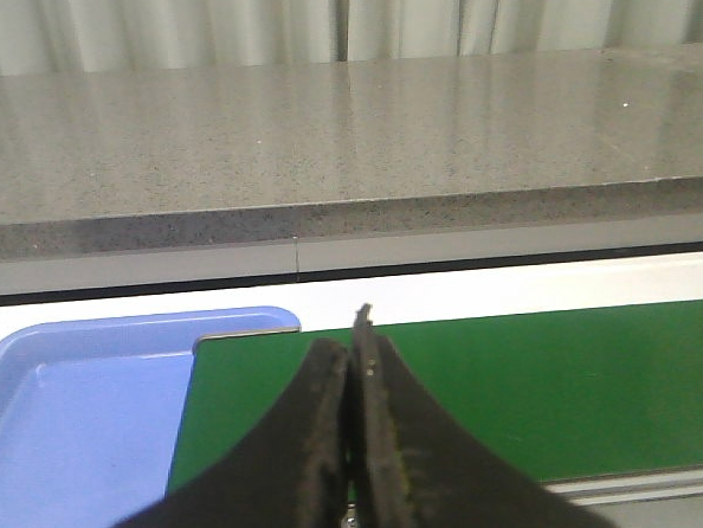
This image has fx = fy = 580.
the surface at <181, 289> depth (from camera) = 0.627 metres
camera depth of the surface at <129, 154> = 0.713 metres
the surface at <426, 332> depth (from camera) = 0.442 metres
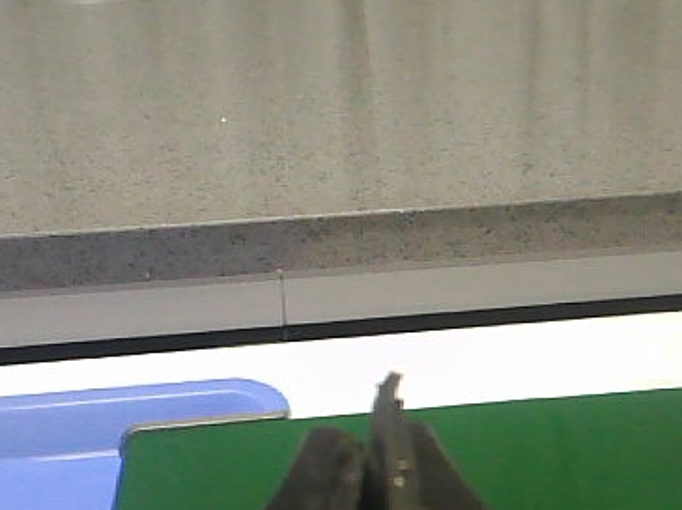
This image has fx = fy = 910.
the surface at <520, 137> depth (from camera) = 0.698 metres
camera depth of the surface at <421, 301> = 0.632 metres
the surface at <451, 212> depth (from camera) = 0.593 metres
